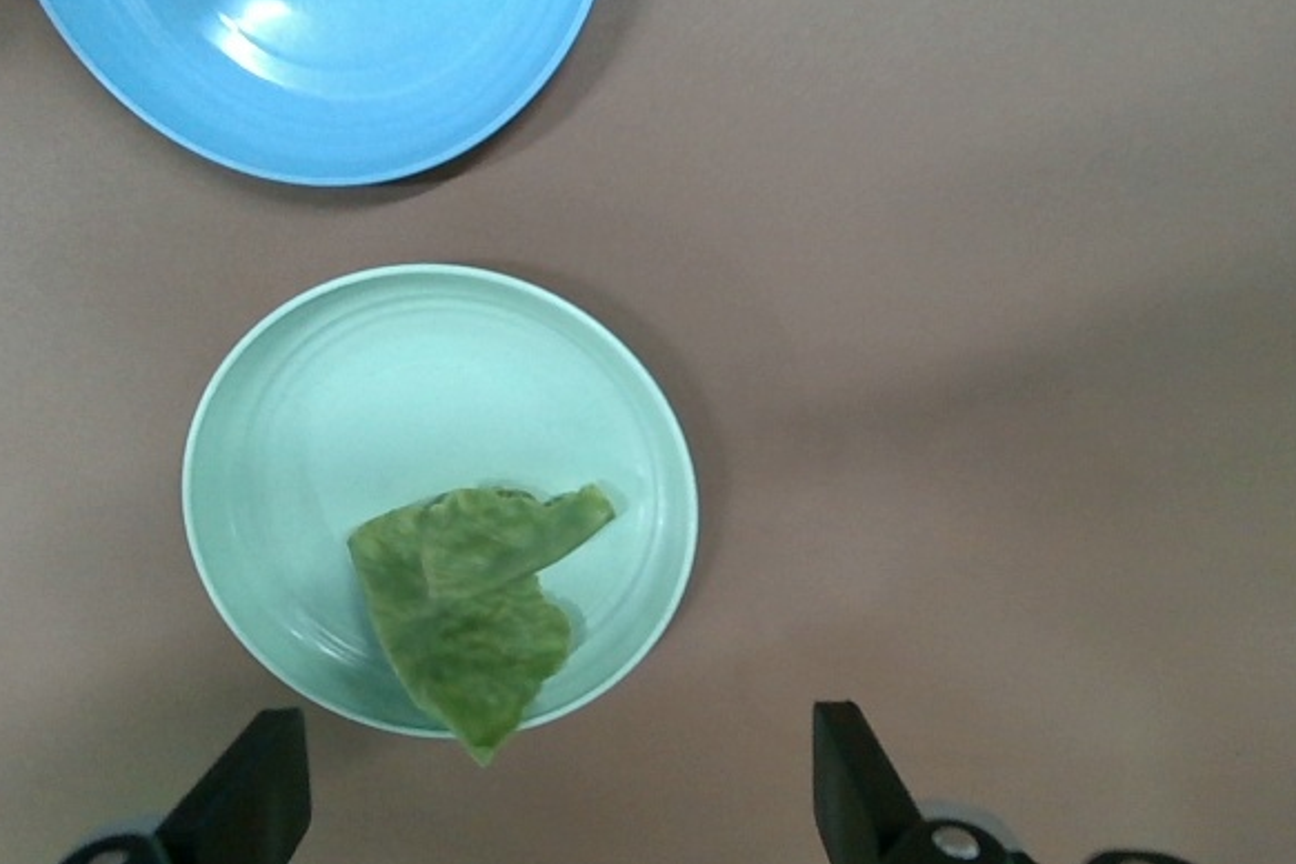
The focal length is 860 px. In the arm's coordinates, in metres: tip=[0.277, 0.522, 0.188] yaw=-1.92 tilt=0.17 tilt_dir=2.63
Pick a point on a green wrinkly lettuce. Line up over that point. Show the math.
Green wrinkly lettuce: pixel (472, 634)
Where the gripper would land: (598, 427)
Gap right in the image ≈ -0.051 m
Gap up in the image ≈ -0.079 m
Image right, in the arm's axes = (cos(yaw), sin(yaw)) = (cos(-1.92), sin(-1.92)) = (-0.342, -0.940)
Image up, in the arm's axes = (-sin(yaw), cos(yaw)) = (0.940, -0.342)
Move = gap right * image right + gap up * image up = -0.051 * (-0.342, -0.940) + (-0.079) * (0.940, -0.342) = (-0.057, 0.075) m
Goal = tip + move = (0.277, 0.522) + (-0.057, 0.075) = (0.220, 0.597) m
Distance to move = sqrt((-0.057)^2 + 0.075^2) = 0.094 m
Already lined up (within 0.02 m)? 0.094 >= 0.02, so no
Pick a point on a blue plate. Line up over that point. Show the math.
Blue plate: pixel (314, 23)
Where the gripper would land: (598, 427)
Gap right in the image ≈ -0.096 m
Gap up in the image ≈ 0.149 m
Image right, in the arm's axes = (cos(yaw), sin(yaw)) = (cos(-1.92), sin(-1.92)) = (-0.342, -0.940)
Image up, in the arm's axes = (-sin(yaw), cos(yaw)) = (0.940, -0.342)
Move = gap right * image right + gap up * image up = -0.096 * (-0.342, -0.940) + 0.149 * (0.940, -0.342) = (0.173, 0.039) m
Goal = tip + move = (0.277, 0.522) + (0.173, 0.039) = (0.450, 0.561) m
Distance to move = sqrt(0.173^2 + 0.039^2) = 0.177 m
Already lined up (within 0.02 m)? 0.177 >= 0.02, so no
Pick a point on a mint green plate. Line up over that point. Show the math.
Mint green plate: pixel (394, 387)
Where the gripper would land: (598, 427)
Gap right in the image ≈ -0.080 m
Gap up in the image ≈ 0.017 m
Image right, in the arm's axes = (cos(yaw), sin(yaw)) = (cos(-1.92), sin(-1.92)) = (-0.342, -0.940)
Image up, in the arm's axes = (-sin(yaw), cos(yaw)) = (0.940, -0.342)
Move = gap right * image right + gap up * image up = -0.080 * (-0.342, -0.940) + 0.017 * (0.940, -0.342) = (0.043, 0.069) m
Goal = tip + move = (0.277, 0.522) + (0.043, 0.069) = (0.320, 0.591) m
Distance to move = sqrt(0.043^2 + 0.069^2) = 0.081 m
Already lined up (within 0.02 m)? 0.081 >= 0.02, so no
